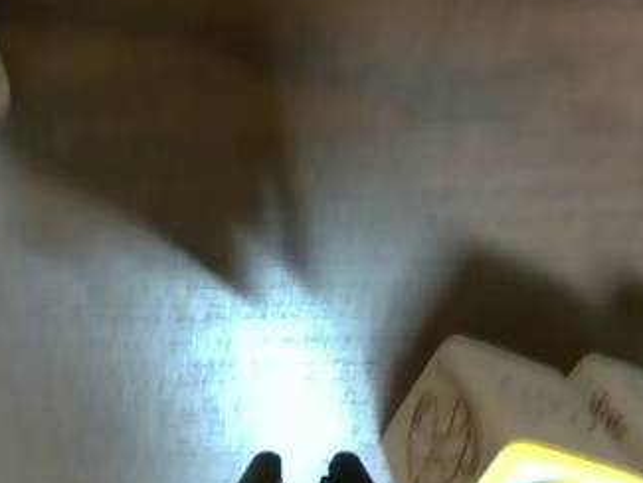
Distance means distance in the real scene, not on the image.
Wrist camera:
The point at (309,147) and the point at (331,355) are 41 mm apart.
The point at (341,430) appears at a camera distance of 130 mm.
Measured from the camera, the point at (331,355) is 122 mm away.
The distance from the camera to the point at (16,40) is 92 mm.
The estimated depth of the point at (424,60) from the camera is 102 mm.
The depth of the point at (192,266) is 110 mm.
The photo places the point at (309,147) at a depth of 105 mm.
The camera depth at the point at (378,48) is 100 mm.
